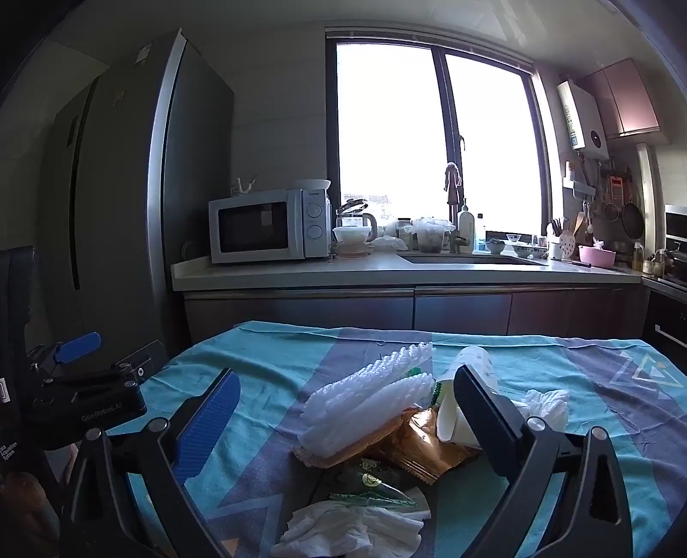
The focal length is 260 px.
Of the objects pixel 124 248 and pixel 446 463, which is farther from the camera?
pixel 124 248

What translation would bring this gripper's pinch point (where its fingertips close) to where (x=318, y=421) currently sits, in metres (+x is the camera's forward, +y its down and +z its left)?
(0.052, 0.056, 0.021)

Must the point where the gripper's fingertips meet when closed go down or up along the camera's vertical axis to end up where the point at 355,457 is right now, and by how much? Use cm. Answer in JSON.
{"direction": "down", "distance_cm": 9.1}

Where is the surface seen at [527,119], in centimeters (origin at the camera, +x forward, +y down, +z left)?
(114.9, -119.6, -122.6)

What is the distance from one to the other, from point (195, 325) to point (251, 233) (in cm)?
38.2

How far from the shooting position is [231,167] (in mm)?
1147

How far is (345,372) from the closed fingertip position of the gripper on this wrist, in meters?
0.251

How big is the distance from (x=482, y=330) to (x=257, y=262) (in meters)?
0.821

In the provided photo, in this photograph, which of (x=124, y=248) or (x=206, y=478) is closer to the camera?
(x=206, y=478)

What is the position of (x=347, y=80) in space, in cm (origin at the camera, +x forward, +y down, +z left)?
(114.6, -125.2, -1.1)

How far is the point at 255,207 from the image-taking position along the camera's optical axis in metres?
0.870

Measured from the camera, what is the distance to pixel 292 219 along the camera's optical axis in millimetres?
855

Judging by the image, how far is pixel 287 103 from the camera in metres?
1.071

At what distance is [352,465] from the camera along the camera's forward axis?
168 millimetres

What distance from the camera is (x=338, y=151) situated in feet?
4.096

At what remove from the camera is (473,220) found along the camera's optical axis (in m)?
1.150

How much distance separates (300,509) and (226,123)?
1.452 m

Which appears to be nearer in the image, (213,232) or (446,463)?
(446,463)

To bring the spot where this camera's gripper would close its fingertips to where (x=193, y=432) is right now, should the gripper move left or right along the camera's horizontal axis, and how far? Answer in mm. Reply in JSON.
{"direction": "left", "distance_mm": 49}

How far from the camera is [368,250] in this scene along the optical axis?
3.463 ft

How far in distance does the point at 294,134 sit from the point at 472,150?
1.005 m

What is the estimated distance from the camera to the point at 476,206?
4.176ft

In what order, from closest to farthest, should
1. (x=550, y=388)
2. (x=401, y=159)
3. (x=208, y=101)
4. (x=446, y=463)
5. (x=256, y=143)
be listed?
(x=446, y=463), (x=550, y=388), (x=208, y=101), (x=256, y=143), (x=401, y=159)

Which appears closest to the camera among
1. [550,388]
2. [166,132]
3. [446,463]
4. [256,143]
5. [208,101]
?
[446,463]

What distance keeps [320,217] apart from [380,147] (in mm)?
705

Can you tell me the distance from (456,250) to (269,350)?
41.26 inches

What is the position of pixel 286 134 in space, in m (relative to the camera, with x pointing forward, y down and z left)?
(1.120, -0.815, 0.296)
